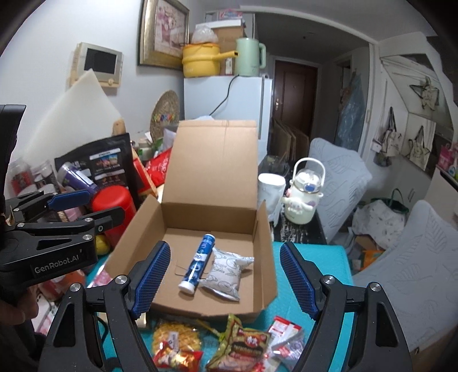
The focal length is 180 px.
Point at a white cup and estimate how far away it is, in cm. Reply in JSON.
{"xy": [270, 186], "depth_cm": 46.1}
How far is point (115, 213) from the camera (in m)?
0.14
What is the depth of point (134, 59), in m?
0.52
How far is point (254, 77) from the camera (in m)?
0.79
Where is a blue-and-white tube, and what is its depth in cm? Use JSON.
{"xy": [197, 262], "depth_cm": 34.5}
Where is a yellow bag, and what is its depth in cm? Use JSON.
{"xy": [177, 338], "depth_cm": 20.6}
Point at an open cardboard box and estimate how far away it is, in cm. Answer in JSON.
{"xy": [206, 217], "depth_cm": 42.7}
